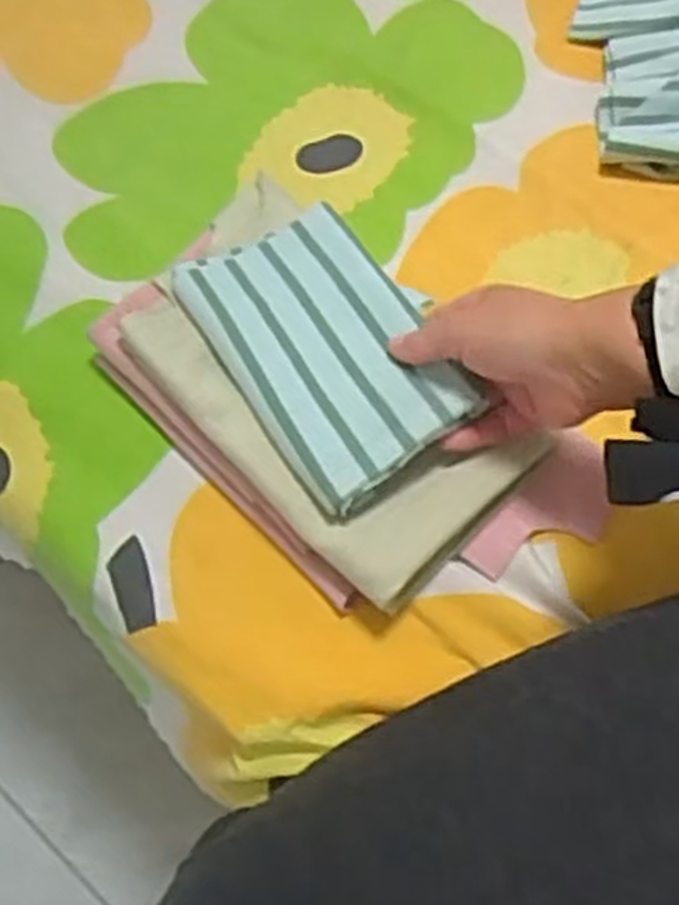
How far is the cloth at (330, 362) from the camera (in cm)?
59.6
